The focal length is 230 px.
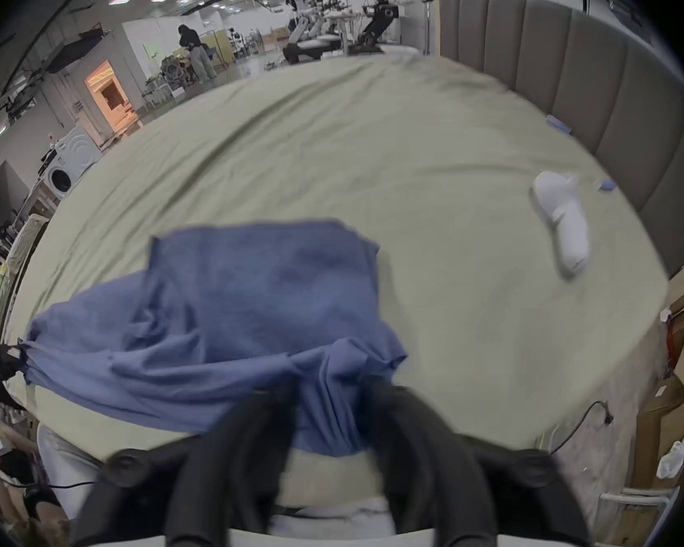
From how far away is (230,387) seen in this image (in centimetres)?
12.4

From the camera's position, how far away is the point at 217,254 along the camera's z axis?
0.177 meters

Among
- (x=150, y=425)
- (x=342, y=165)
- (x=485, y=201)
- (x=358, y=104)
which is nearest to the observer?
(x=150, y=425)

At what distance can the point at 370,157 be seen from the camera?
250mm

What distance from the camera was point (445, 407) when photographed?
12.6cm

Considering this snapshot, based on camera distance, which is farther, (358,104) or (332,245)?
(358,104)

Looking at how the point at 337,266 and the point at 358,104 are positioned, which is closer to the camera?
the point at 337,266

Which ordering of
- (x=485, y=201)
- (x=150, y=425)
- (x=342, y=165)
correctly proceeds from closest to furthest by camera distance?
(x=150, y=425) → (x=485, y=201) → (x=342, y=165)

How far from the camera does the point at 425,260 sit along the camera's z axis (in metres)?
0.179

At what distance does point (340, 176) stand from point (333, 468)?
0.849 feet

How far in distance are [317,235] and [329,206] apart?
0.182ft

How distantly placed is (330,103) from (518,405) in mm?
489

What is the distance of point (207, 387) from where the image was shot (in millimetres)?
124

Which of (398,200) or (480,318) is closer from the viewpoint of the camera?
(480,318)

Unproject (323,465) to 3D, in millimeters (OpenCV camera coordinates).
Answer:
(-10, 122, 114)

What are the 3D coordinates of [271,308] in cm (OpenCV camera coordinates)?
(-4.6, 2.3, 14.7)

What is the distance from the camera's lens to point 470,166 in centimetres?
23.4

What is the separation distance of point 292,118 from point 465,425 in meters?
0.446

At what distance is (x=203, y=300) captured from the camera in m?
0.153

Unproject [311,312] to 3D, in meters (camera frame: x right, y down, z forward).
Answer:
(-0.019, 0.025, 0.144)

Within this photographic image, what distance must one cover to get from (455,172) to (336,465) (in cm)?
29.4

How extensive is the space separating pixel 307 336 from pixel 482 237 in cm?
17.1

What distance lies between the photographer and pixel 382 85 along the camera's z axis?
0.395 metres
